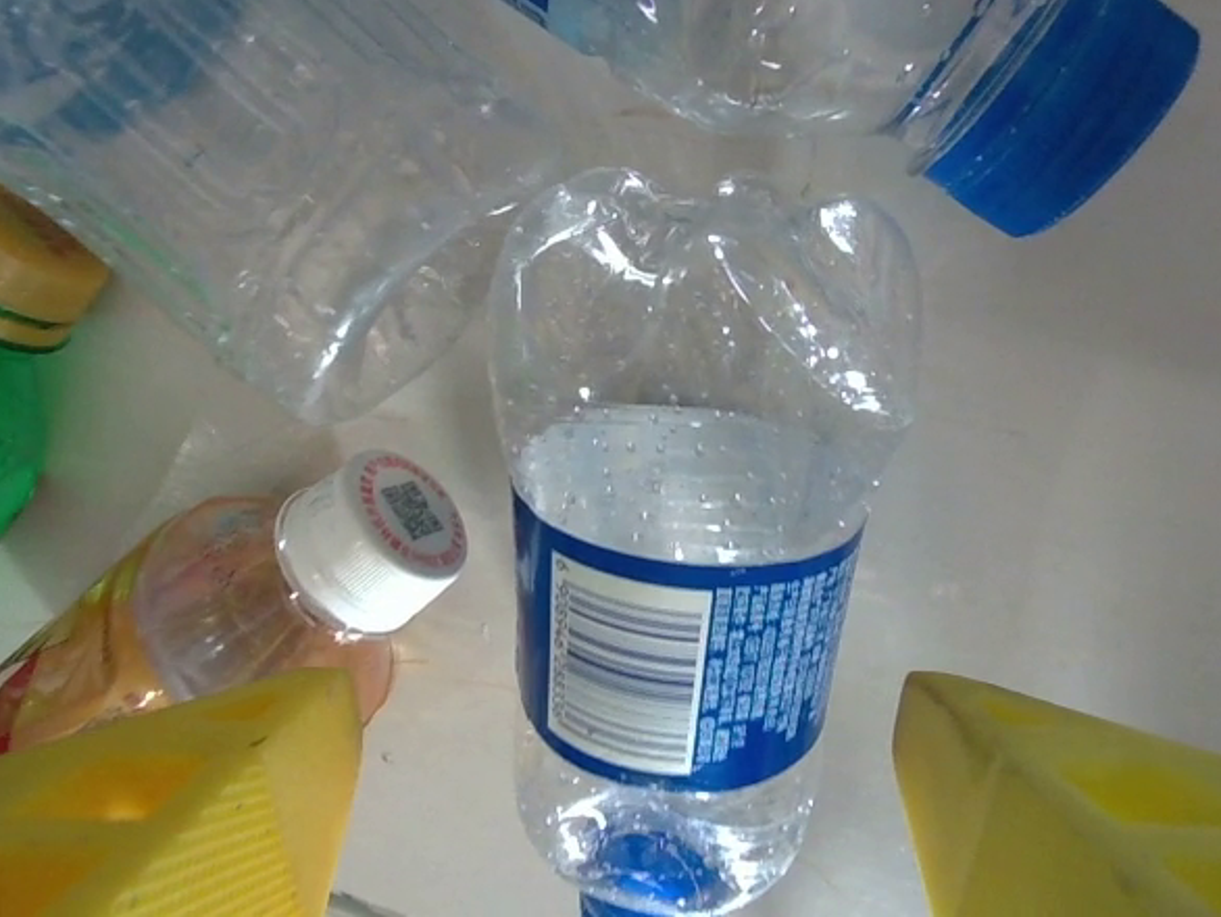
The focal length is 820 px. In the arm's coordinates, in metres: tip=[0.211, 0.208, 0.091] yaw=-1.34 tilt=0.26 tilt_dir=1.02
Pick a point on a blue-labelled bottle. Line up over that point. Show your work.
Blue-labelled bottle: pixel (684, 628)
Spot straight below the gripper: (656, 617)
Gap right in the picture: about 0.004 m
Gap up in the picture: about -0.001 m
Picture right, in the arm's axes = (cos(yaw), sin(yaw)) = (cos(-1.34), sin(-1.34)) = (0.229, -0.973)
Picture up, in the arm's axes = (-sin(yaw), cos(yaw)) = (0.973, 0.229)
Move = gap right * picture right + gap up * picture up = 0.004 * (0.229, -0.973) + (-0.001) * (0.973, 0.229) = (0.000, -0.004) m
New position = tip + move = (0.211, 0.208) + (0.000, -0.004) = (0.211, 0.204) m
Distance to move = sqrt(0.000^2 + (-0.004)^2) = 0.004 m
Lined up before moving (within 0.02 m)? 0.004 < 0.02, so yes
